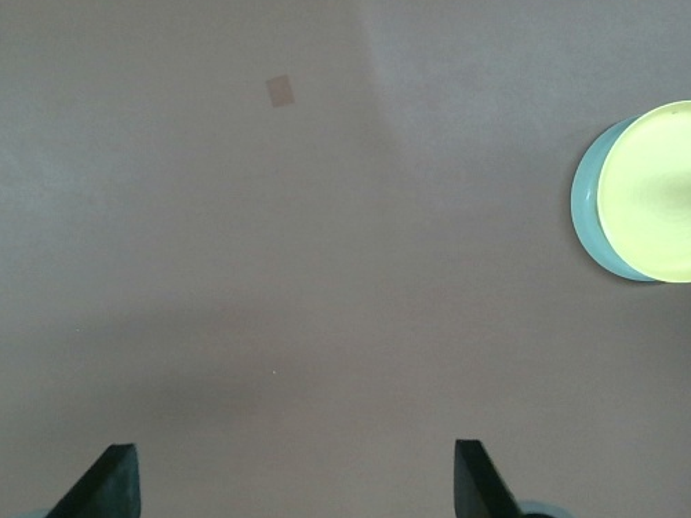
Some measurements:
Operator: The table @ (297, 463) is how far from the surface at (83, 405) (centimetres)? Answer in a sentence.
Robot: The distance from the surface at (83, 405) to the table @ (297, 463) is 25cm.
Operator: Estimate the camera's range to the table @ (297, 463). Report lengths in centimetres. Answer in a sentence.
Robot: The scene depth at the table @ (297, 463) is 61cm.
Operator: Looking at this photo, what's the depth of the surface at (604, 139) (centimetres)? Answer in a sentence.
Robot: From where the picture was taken, the surface at (604, 139) is about 56cm away.
